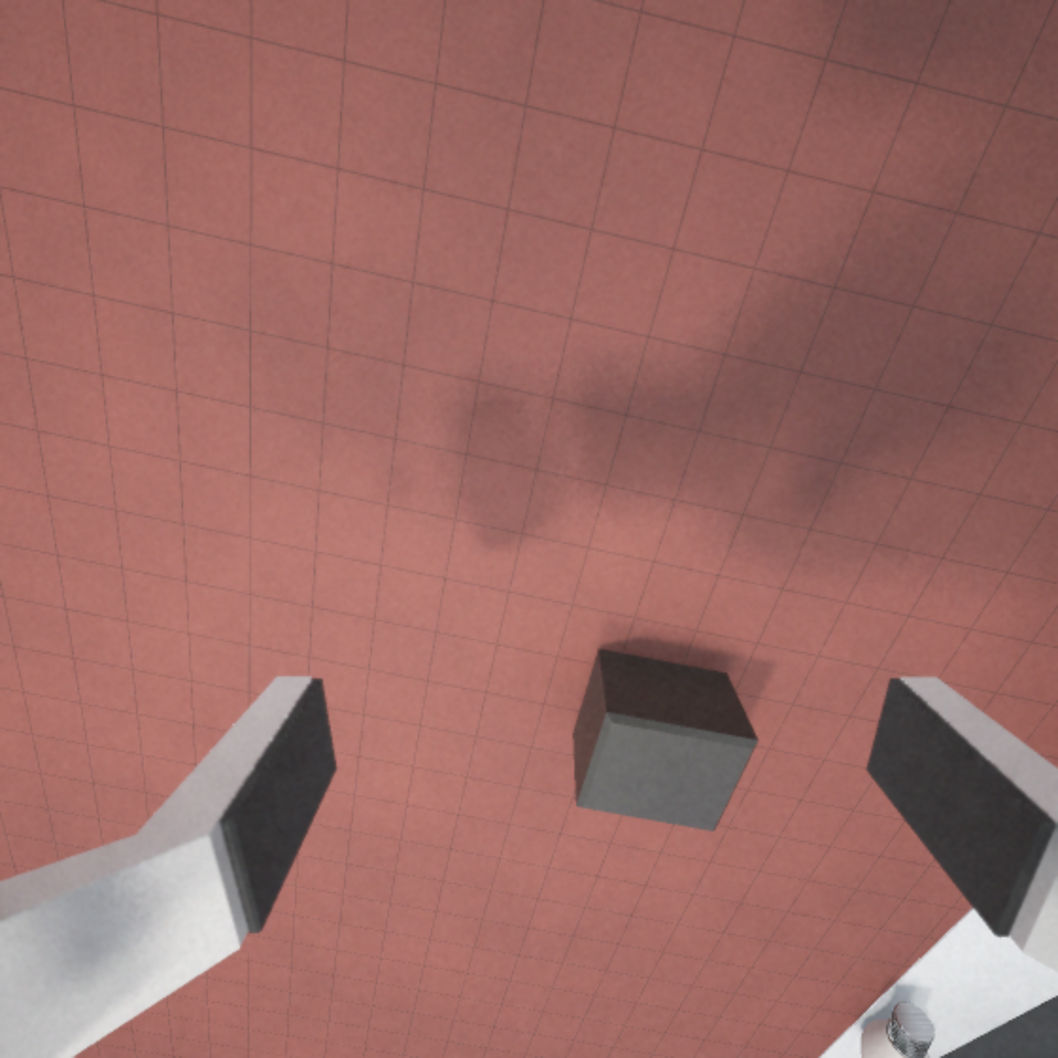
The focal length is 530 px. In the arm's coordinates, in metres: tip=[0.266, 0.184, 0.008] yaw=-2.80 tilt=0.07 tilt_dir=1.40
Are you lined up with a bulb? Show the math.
Bulb: pixel (898, 1034)
Spot straight below the gripper: (582, 557)
Error right in the image ~ 0.115 m
Error up in the image ~ -0.176 m
Image right, in the arm's axes = (cos(yaw), sin(yaw)) = (cos(-2.80), sin(-2.80)) = (-0.942, -0.335)
Image up, in the arm's axes = (-sin(yaw), cos(yaw)) = (0.335, -0.942)
Move = error right * image right + error up * image up = 0.115 * (-0.942, -0.335) + (-0.176) * (0.335, -0.942) = (-0.167, 0.127) m
New position = tip + move = (0.266, 0.184) + (-0.167, 0.127) = (0.099, 0.311) m
Distance to move = sqrt((-0.167)**2 + 0.127**2) = 0.210 m
Lined up (within 0.02 m)? 0.210 >= 0.02, so no
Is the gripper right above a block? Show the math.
Block: pixel (660, 741)
Spot straight below the gripper: (582, 557)
Error right in the image ~ 0.018 m
Error up in the image ~ -0.033 m
Image right, in the arm's axes = (cos(yaw), sin(yaw)) = (cos(-2.80), sin(-2.80)) = (-0.942, -0.335)
Image up, in the arm's axes = (-sin(yaw), cos(yaw)) = (0.335, -0.942)
Move = error right * image right + error up * image up = 0.018 * (-0.942, -0.335) + (-0.033) * (0.335, -0.942) = (-0.028, 0.025) m
New position = tip + move = (0.266, 0.184) + (-0.028, 0.025) = (0.238, 0.209) m
Distance to move = sqrt((-0.028)**2 + 0.025**2) = 0.038 m
Lined up (within 0.02 m)? 0.038 >= 0.02, so no
